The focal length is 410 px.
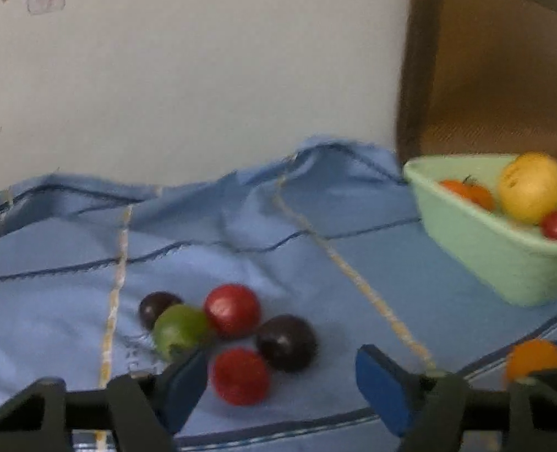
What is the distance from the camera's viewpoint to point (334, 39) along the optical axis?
372mm

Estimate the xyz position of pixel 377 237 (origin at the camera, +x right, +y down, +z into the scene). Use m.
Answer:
(0.076, 0.008, 0.308)

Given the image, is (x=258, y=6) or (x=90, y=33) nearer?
(x=90, y=33)

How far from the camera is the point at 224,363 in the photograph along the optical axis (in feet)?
0.509

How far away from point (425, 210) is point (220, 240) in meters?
0.156

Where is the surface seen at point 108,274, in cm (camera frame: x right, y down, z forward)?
(-11.6, 3.2, 26.1)

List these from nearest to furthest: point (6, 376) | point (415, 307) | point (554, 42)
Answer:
point (6, 376), point (415, 307), point (554, 42)

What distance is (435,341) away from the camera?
19.5cm

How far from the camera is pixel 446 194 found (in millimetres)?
247

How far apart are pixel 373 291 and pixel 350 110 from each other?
236 mm

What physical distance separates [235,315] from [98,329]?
8.4 cm

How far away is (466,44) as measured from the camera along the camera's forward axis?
393 mm

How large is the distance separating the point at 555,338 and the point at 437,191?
0.397 ft

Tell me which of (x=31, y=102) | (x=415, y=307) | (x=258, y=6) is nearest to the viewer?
(x=415, y=307)

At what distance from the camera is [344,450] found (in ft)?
0.460

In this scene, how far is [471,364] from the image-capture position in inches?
6.99

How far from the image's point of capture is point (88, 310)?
0.225 m

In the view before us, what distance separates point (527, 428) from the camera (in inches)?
2.46

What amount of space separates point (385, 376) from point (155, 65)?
1.037ft

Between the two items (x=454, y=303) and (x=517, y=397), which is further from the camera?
(x=454, y=303)

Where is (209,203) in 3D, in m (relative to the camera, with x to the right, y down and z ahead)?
(-0.062, -0.021, 0.365)

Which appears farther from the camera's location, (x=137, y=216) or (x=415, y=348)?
(x=137, y=216)

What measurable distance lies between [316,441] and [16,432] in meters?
0.117
